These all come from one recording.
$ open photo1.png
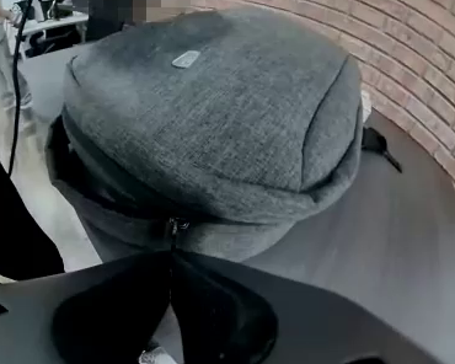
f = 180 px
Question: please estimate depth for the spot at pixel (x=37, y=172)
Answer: Approximately 79.2 cm

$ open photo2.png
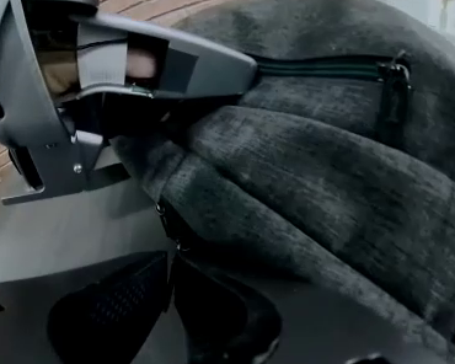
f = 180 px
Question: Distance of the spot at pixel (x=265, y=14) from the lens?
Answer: Approximately 11.8 cm

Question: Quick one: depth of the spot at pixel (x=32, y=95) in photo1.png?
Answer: Approximately 19.2 cm

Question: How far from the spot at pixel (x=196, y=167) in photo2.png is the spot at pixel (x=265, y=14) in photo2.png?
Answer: Approximately 13.5 cm

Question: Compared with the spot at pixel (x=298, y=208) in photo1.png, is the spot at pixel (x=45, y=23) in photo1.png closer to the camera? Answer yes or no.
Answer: No

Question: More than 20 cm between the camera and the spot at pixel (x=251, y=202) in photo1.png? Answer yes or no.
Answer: No

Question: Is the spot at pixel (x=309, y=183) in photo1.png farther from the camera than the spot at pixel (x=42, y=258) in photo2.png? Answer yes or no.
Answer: No

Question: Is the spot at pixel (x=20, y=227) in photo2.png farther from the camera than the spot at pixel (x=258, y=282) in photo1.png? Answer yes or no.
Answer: Yes

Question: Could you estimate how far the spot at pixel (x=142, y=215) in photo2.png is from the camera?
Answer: Approximately 16.8 cm

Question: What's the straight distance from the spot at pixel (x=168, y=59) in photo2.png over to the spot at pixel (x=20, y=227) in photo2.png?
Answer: Approximately 32.7 cm

